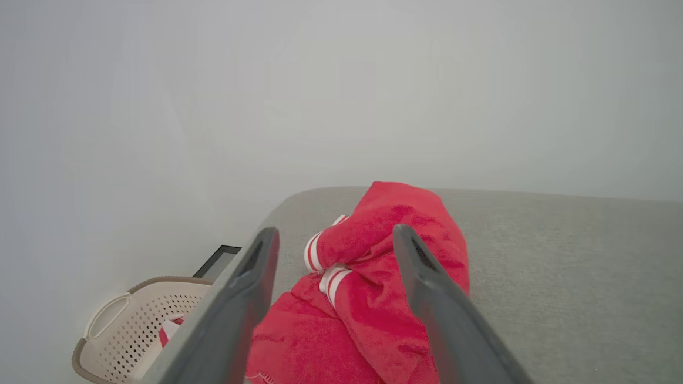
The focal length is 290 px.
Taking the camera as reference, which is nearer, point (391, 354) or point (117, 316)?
point (391, 354)

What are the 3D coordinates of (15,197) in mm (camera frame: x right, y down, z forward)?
(-523, 9, 425)

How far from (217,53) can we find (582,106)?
2.351ft

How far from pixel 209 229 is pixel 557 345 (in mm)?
829

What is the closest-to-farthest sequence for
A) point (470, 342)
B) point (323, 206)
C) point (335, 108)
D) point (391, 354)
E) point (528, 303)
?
point (470, 342), point (391, 354), point (528, 303), point (323, 206), point (335, 108)

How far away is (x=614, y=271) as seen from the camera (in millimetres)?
273

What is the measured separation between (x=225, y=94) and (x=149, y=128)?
190mm

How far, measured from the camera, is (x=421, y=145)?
601 mm

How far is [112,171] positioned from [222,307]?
26.22 inches

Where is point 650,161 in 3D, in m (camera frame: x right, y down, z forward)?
(0.584, -0.058, 0.522)

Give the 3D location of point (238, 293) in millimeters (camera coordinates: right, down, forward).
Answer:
(-27, 26, 74)

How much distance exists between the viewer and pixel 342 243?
256mm

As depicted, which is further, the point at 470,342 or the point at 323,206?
the point at 323,206

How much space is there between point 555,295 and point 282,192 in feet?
1.941

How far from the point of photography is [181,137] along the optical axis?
0.718 m

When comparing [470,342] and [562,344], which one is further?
[562,344]

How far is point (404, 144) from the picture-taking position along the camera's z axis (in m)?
0.609

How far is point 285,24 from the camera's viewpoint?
54.7 cm

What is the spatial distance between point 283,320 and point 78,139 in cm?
54.3

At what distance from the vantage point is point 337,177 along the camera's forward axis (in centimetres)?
67.7

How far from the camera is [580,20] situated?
1.482 feet

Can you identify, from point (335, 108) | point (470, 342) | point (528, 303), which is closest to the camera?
point (470, 342)

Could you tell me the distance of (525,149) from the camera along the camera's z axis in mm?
562
